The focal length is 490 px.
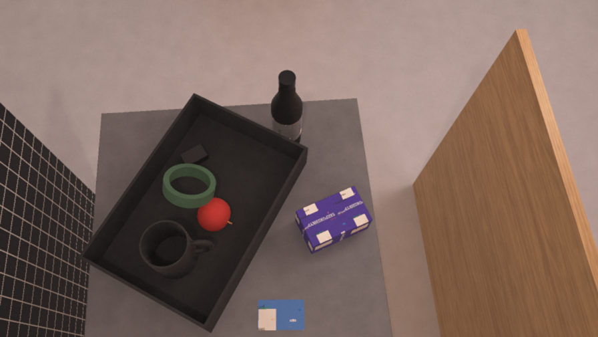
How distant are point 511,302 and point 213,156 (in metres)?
0.688

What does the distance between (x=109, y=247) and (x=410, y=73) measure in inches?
51.39

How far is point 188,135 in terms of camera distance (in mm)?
1045

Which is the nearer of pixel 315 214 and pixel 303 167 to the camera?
pixel 315 214

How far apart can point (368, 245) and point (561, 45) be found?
1453mm

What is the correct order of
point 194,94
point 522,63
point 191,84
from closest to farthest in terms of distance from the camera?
point 522,63, point 194,94, point 191,84

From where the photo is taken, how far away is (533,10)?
1.992 meters

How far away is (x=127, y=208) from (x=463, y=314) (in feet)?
2.925

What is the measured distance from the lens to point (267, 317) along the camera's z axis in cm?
90.8

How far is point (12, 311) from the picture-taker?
1004mm

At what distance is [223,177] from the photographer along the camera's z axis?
1011 mm

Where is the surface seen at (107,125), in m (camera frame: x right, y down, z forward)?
(-0.407, -0.092, 1.053)

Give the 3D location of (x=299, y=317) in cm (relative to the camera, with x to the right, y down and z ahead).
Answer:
(0.1, 27.4, 91.0)

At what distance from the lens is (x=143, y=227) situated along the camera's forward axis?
38.00 inches

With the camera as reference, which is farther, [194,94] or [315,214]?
[194,94]

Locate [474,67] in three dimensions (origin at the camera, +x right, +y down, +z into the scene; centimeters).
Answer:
(66.5, -38.4, 187.8)

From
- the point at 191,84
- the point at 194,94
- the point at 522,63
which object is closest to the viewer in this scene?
the point at 522,63

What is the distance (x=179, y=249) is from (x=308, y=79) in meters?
1.045

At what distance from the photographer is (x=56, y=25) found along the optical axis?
6.233 feet

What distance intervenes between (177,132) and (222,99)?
812mm

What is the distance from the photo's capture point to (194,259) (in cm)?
91.6

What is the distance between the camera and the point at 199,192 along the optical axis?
997 millimetres

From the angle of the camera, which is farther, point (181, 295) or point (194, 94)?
point (194, 94)
